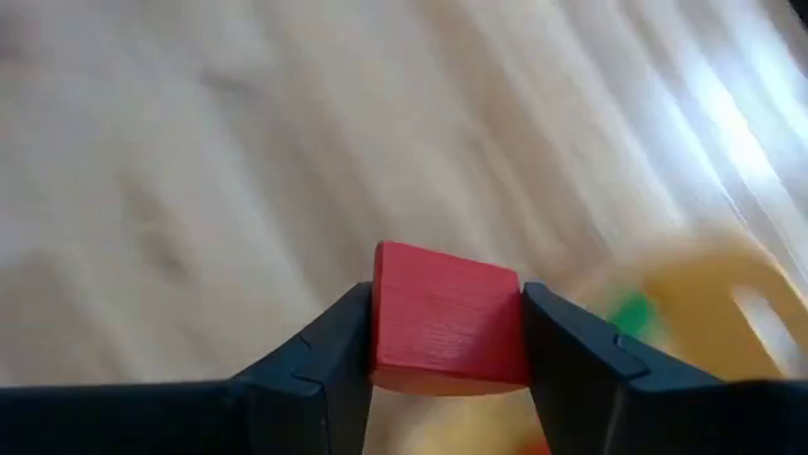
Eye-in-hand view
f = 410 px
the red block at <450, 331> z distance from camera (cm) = 8.9
